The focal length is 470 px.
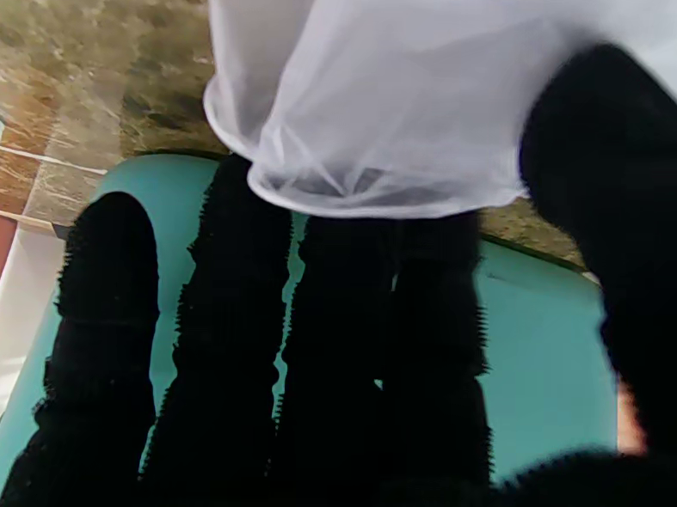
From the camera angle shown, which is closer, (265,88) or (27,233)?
(265,88)

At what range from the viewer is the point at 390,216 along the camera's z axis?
10.1 centimetres

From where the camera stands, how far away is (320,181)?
3.73 inches

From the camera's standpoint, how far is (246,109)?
3.51 inches

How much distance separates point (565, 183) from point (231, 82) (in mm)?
59

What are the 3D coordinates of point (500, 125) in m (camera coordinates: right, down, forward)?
(0.030, -0.024, 0.090)

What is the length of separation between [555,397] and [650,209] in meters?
0.149

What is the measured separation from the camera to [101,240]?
10.2 cm

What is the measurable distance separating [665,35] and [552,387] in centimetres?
14.6

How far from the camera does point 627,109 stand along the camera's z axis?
0.068m

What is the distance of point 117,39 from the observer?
104 mm

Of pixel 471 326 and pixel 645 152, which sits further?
pixel 471 326

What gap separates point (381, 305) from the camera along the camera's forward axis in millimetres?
101

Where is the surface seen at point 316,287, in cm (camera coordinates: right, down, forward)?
(-0.5, 0.7, 9.9)

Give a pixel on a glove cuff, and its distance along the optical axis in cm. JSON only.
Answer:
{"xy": [375, 102], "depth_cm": 8.6}

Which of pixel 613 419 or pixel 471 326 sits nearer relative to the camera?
pixel 471 326

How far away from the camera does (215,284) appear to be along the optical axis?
3.81 inches

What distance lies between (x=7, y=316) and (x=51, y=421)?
39.3 centimetres
